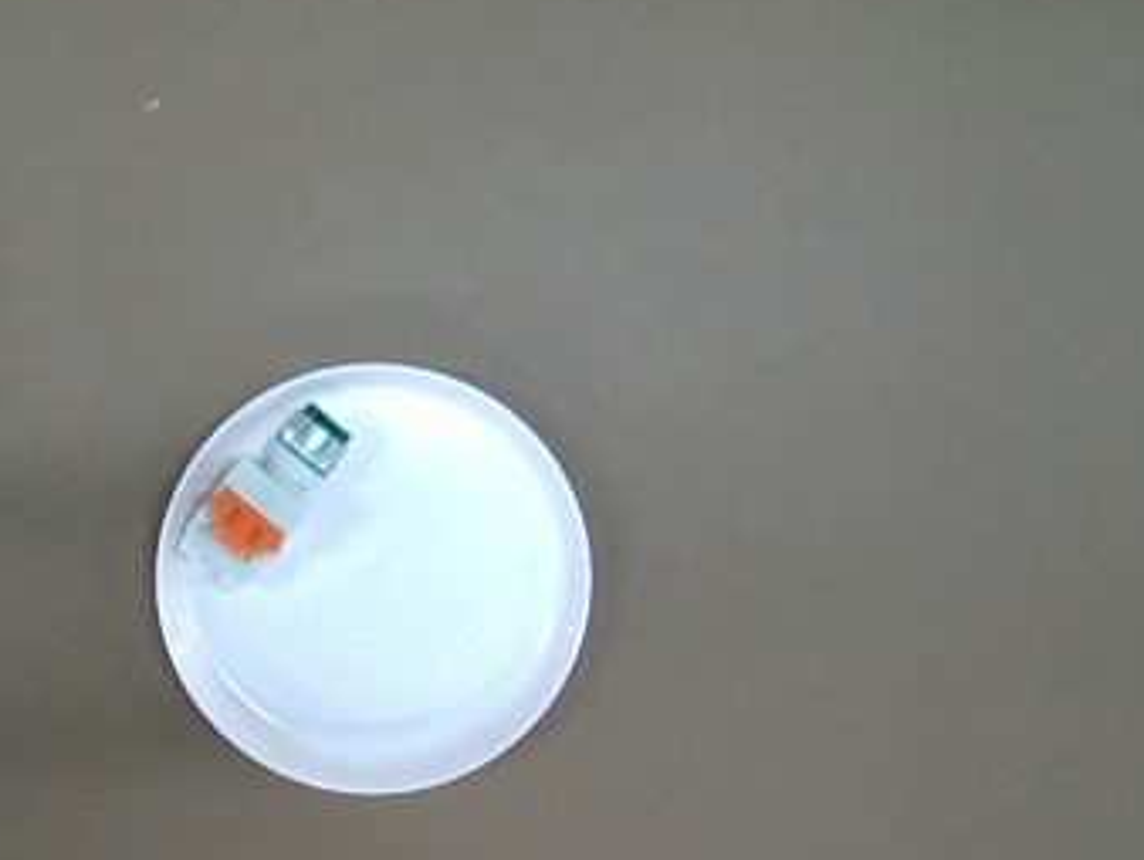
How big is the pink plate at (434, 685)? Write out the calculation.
True span ≈ 18.6 cm
Edges: (156, 558), (590, 602)
Span in pixels = √((590 - 156)² + (602 - 558)²) = 436 px
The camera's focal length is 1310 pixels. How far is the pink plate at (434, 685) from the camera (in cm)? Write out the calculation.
Depth = focal length × true span / span in pixels = 1310 × 18.6 / 436 = 55.9 cm
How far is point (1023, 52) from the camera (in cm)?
55.2
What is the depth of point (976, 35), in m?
0.55
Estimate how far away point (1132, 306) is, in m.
0.57
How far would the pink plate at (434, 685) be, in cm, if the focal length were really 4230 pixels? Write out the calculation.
Depth = focal length × true span / span in pixels = 4230 × 18.6 / 436 = 180.5 cm
